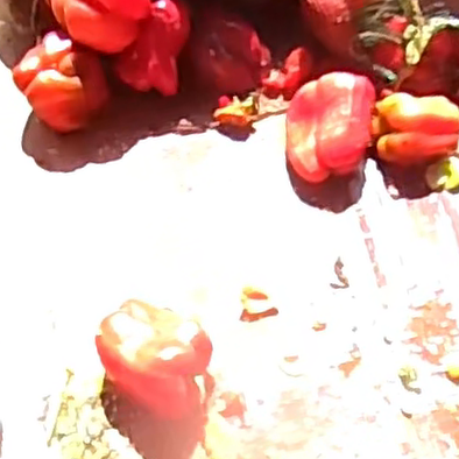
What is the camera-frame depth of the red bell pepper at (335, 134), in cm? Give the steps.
Opposite edges: (326, 73), (326, 181)
Physical size across the view ≈ 12.1 cm
Apparent size = 181 - 73 = 108 px
Focal length ≈ 800 px
Distance = focal length * physical size / apparent size = 800 * 12.1 / 108 = 89.6 cm
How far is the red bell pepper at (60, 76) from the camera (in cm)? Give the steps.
Opposite edges: (30, 48), (96, 115)
Physical size across the view ≈ 11.4 cm
Apparent size = sqrt((96 - 30)^2 + (115 - 48)^2) = 94 px
Distance = focal length * physical size / apparent size = 800 * 11.4 / 94 = 97.0 cm
